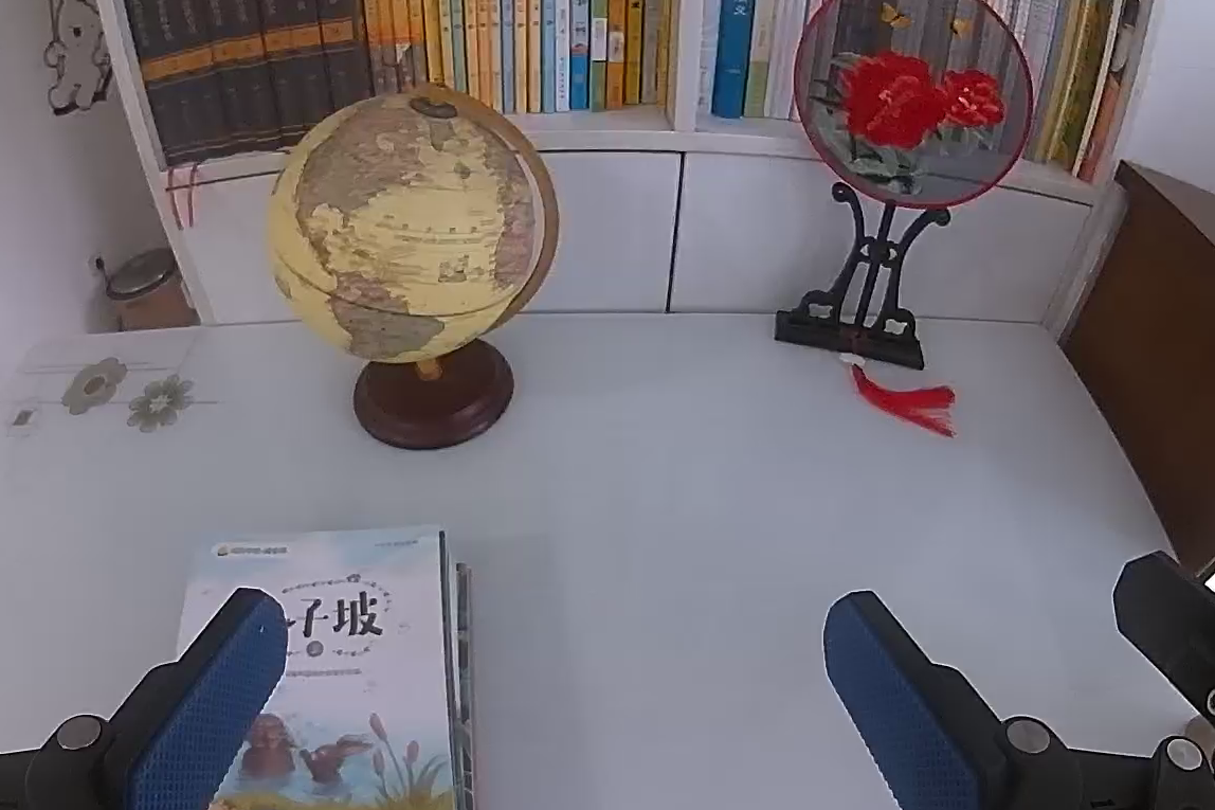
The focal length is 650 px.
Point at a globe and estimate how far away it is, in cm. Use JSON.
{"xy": [415, 227], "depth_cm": 36.4}
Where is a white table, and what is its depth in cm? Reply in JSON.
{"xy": [664, 550], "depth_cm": 44.9}
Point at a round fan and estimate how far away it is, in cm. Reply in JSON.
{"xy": [914, 89], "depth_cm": 41.3}
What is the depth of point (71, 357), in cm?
62.4
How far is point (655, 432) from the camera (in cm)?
52.7
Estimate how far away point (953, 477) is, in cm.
48.0
